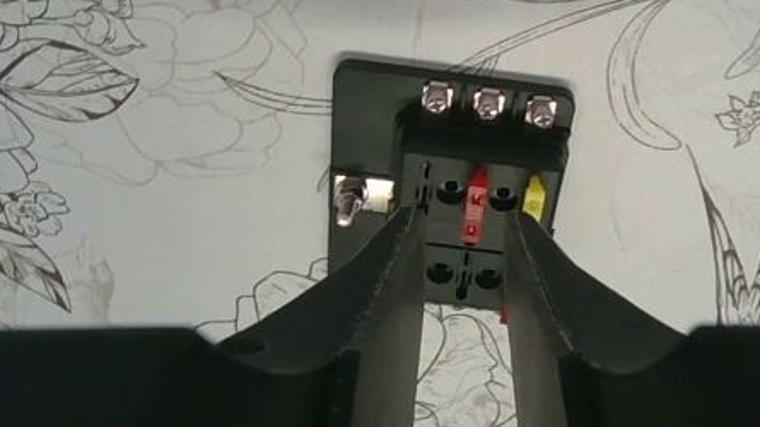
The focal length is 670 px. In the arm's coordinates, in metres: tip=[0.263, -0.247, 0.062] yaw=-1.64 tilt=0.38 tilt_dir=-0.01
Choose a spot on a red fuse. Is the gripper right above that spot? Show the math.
Red fuse: pixel (479, 183)
Where the gripper would land: (451, 134)
Error right in the image: about 0.008 m
Error up in the image: about -0.011 m
Image right, in the arm's axes = (cos(yaw), sin(yaw)) = (cos(-1.64), sin(-1.64)) = (-0.069, -0.998)
Image up, in the arm's axes = (-sin(yaw), cos(yaw)) = (0.998, -0.069)
Move = error right * image right + error up * image up = 0.008 * (-0.069, -0.998) + (-0.011) * (0.998, -0.069) = (-0.012, -0.007) m
New position = tip + move = (0.263, -0.247) + (-0.012, -0.007) = (0.251, -0.254) m
Distance to move = sqrt((-0.012)^2 + (-0.007)^2) = 0.014 m
Lined up (within 0.02 m)? 0.014 < 0.02, so yes
